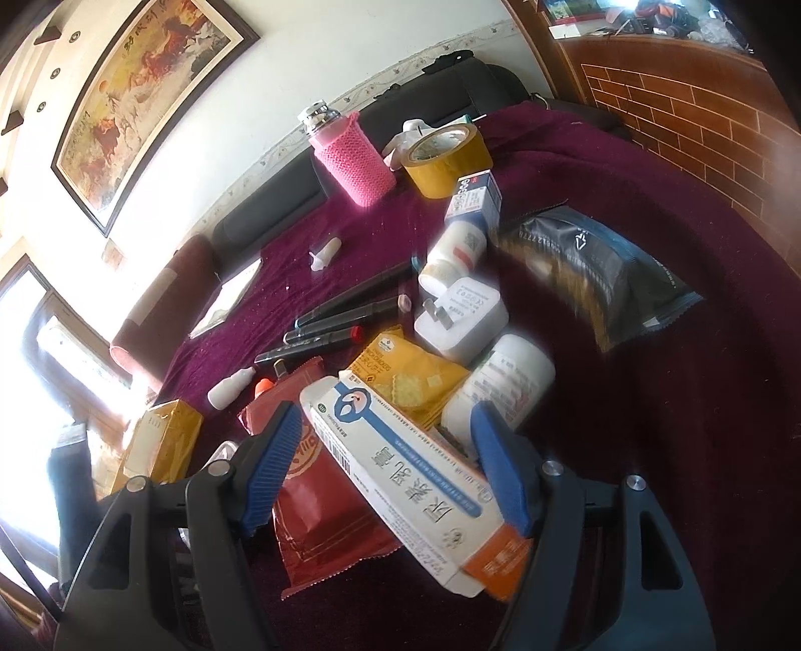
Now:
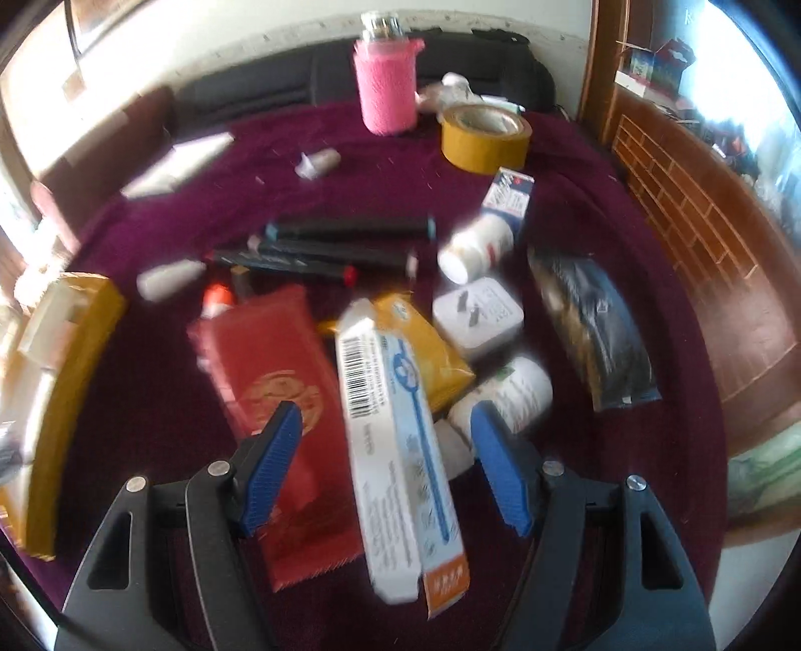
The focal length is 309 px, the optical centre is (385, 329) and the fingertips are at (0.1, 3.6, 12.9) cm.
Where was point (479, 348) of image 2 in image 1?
[460, 345]
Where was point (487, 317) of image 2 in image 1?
[463, 313]
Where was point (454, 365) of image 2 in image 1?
[443, 371]
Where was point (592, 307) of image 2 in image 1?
[573, 248]
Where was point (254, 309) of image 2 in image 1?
[281, 385]
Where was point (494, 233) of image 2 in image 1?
[458, 236]
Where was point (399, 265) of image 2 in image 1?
[393, 307]
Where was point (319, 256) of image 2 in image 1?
[332, 327]
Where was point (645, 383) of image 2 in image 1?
[668, 294]
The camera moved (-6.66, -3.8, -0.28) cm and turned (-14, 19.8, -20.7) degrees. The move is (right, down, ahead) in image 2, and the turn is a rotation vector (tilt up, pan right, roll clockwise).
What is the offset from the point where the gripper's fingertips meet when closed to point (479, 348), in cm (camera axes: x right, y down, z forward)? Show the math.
Match in image 1: (460, 345)
Lens distortion: small
Without the rotation = (460, 345) rotated by (14, -19.8, 20.7) degrees = (357, 276)
Parallax in x = 357 − 479 = -122 px
Pixels from centre = 357 − 385 = -28 px
Depth = (focal length × move right − pixels from centre × move ahead) ÷ parallax = (309 × (-6.66) − (-28) × (-0.28)) ÷ (-122) = (-2057.94 − 7.84) ÷ (-122) = -2065.78 ÷ (-122) = 16.9 cm
Right of the camera ≈ 5.4 cm
Down from the camera ≈ 1.1 cm
From the fingertips = (right, down, depth) − fingertips = (5.4, 1.1, 16.9) − (0.1, 3.6, 12.9) = (5.3, -2.5, 4.0) cm
Between the fingers? no
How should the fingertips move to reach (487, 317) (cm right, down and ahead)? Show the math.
Match in image 1: (463, 313)
Lens distortion: small
Without the rotation = (463, 313) rotated by (14, -19.8, 20.7) degrees = (372, 247)
Parallax in x = 372 − 487 = -115 px
Pixels from centre = 372 − 385 = -13 px
Depth = (focal length × move right − pixels from centre × move ahead) ÷ parallax = (309 × (-6.66) − (-13) × (-0.28)) ÷ (-115) = (-2057.94 − 3.64) ÷ (-115) = -2061.58 ÷ (-115) = 17.9 cm
Right of the camera ≈ 6.1 cm
Down from the camera ≈ -0.7 cm
From the fingertips = (right, down, depth) − fingertips = (6.1, -0.7, 17.9) − (0.1, 3.6, 12.9) = (6.0, -4.3, 5.0) cm
Between the fingers? no
